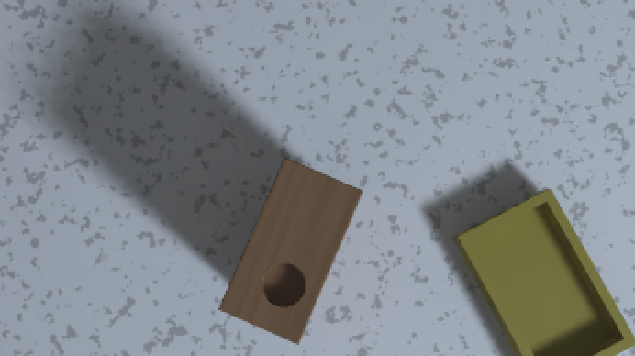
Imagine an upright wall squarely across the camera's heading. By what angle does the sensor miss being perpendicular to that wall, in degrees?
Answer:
7°.
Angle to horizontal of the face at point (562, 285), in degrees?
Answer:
0°.
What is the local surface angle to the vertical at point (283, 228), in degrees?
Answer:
90°.
